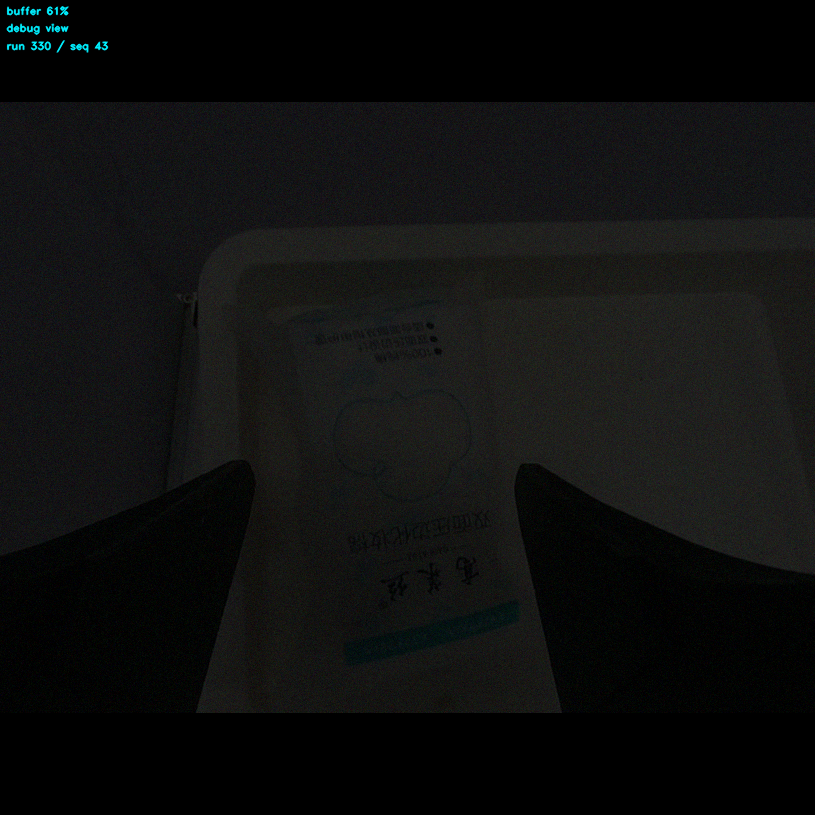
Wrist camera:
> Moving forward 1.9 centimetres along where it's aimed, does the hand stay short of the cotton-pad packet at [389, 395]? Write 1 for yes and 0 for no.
1
